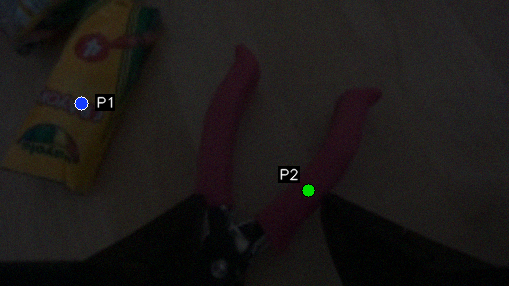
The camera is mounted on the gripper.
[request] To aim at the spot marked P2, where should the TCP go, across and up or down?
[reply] right: 1.3 centimeters, up: 1.5 centimeters
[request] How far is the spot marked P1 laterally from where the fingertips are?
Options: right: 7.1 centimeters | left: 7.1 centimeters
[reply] left: 7.1 centimeters
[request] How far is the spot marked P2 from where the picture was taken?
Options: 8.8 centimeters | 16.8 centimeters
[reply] 8.8 centimeters
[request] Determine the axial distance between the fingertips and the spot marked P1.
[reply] 1.4 centimeters
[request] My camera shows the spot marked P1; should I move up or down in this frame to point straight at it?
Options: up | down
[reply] up
